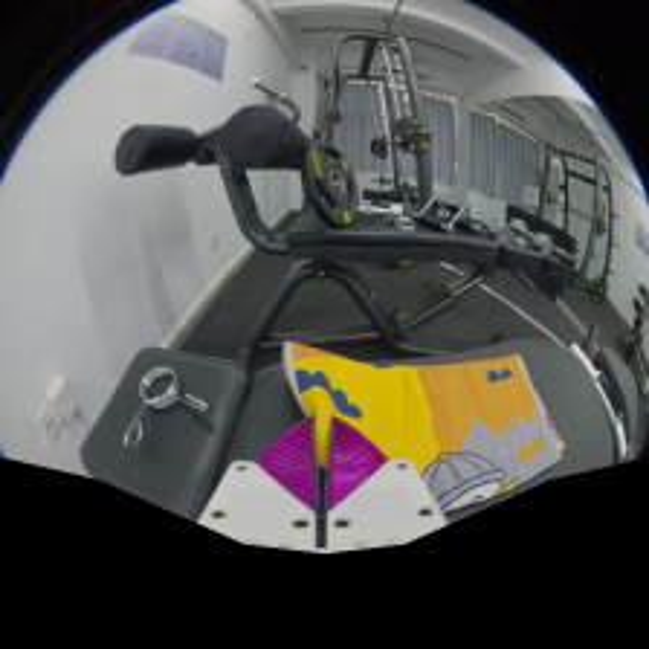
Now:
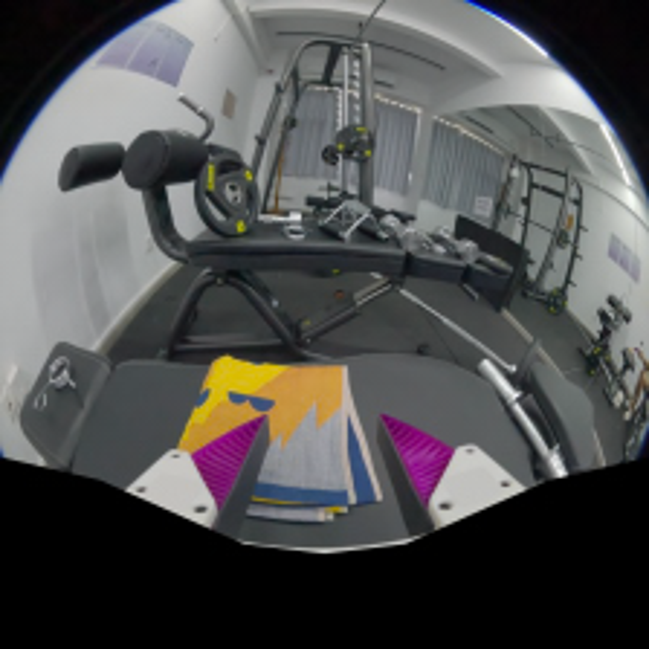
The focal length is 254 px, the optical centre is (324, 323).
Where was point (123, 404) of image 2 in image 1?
[292, 416]
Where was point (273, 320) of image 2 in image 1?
[373, 313]
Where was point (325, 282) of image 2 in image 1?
[396, 274]
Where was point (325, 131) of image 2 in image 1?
[370, 125]
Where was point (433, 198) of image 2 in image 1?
[479, 187]
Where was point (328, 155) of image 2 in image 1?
[378, 148]
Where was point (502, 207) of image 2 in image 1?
[544, 195]
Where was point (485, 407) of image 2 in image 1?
[586, 381]
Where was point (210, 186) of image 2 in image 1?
[317, 173]
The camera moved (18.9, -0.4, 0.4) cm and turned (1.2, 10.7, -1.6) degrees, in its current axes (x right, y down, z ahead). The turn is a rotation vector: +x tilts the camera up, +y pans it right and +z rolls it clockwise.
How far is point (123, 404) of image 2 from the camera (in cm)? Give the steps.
Same point in image 1: (292, 416)
Lens distortion: too large to triangulate
Depth: about 24.8 cm
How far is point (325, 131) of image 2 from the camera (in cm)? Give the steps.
Same point in image 1: (370, 125)
Lens distortion: too large to triangulate
Depth: about 343.0 cm
